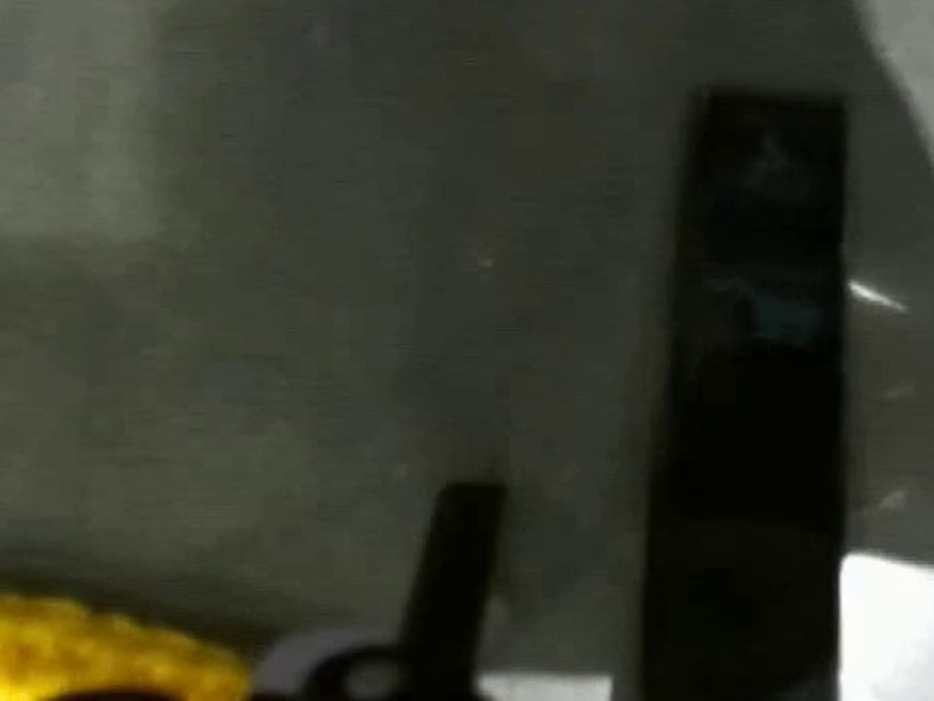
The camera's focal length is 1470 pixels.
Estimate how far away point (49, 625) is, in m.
0.150
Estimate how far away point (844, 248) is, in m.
0.155
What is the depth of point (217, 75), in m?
0.146
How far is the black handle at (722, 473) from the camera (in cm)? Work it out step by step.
Real size ≈ 2.1 cm
Edge pixels: (651, 471), (845, 478)
Apparent size = √((845 - 651)² + (478 - 471)²) = 194 px
Depth = focal length × real size / apparent size = 1470 × 2.1 / 194 = 15.9 cm
